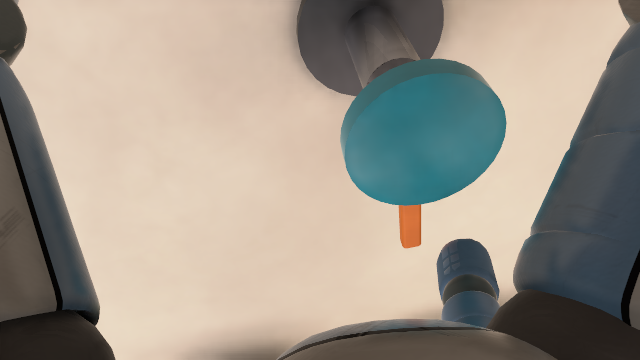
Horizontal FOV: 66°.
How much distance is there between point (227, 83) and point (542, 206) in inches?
8.96

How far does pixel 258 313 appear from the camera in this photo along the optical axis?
1.362 ft

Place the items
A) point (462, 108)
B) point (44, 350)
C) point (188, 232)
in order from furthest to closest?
point (188, 232), point (462, 108), point (44, 350)

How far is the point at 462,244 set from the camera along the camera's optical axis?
0.631ft

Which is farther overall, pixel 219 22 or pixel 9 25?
pixel 219 22

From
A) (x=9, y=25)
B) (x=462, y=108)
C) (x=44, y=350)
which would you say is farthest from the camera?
(x=462, y=108)

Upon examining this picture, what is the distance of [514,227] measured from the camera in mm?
383

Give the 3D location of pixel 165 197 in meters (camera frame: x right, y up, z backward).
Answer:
(-0.100, -0.011, -0.317)

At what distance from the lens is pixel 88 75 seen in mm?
255

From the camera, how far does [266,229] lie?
1.144ft

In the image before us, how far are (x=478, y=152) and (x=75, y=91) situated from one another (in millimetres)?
208

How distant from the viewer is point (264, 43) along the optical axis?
0.840 feet

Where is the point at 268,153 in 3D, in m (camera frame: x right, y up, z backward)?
(-0.032, 0.016, -0.304)

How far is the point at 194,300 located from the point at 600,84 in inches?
14.61

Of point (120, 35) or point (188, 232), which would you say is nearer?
point (120, 35)

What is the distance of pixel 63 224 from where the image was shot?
6.0cm

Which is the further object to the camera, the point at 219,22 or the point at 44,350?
the point at 219,22

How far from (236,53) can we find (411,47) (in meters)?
0.095

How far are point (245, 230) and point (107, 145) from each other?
0.109 m

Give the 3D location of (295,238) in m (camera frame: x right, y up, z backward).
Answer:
(-0.018, -0.043, -0.359)

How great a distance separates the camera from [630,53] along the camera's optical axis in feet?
0.204

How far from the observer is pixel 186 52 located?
0.254 metres

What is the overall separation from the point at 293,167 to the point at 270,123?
3.7 cm
